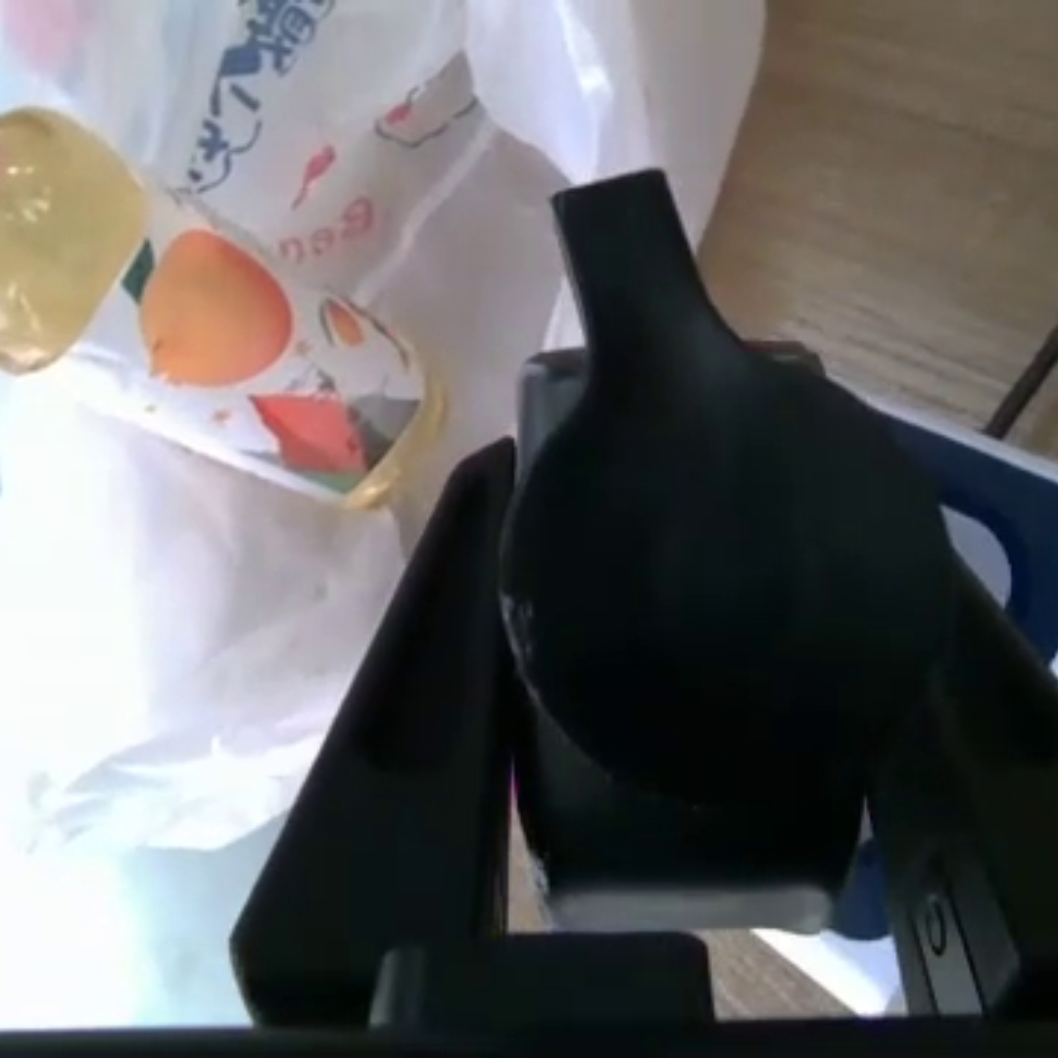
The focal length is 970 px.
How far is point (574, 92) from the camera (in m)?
0.26
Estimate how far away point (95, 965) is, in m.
1.37
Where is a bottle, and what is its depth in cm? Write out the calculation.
Position in the image: (92, 283)
Edge pixels: (45, 368), (161, 191)
Size in the image = √((161 - 45)² + (368 - 191)²) = 212 px
True size ≈ 5.3 cm
Distance = focal length · true size / size in the image = 970 · 5.3 / 212 = 24.2 cm
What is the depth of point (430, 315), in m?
0.33
